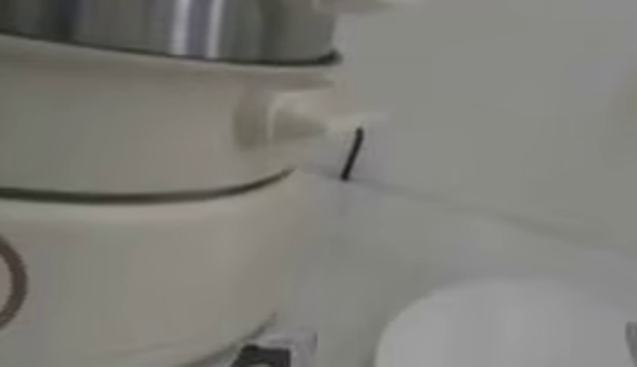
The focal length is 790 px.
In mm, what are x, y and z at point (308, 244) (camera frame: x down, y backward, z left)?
(43, -572, 5)

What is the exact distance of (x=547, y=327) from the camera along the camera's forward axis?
463mm

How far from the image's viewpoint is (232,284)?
1.211 feet

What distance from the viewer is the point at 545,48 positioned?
2.214ft

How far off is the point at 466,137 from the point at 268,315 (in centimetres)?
35.3

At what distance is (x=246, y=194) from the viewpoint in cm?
36.3

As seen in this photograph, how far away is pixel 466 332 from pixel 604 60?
347 millimetres

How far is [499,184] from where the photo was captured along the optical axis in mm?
711

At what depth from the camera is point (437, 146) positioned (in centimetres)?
71.9

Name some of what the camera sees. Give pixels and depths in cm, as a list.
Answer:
- steamer (3, 70): 28.8 cm

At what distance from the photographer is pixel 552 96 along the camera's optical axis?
682 mm

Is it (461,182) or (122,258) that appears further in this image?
(461,182)

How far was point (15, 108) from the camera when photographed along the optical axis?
11.53 inches

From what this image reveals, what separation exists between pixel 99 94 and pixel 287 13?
8.7 centimetres

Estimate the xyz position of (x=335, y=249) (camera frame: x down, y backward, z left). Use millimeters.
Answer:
(47, -571, -14)

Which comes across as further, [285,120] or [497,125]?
[497,125]

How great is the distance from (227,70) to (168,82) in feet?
0.080

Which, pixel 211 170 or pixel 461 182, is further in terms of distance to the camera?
pixel 461 182
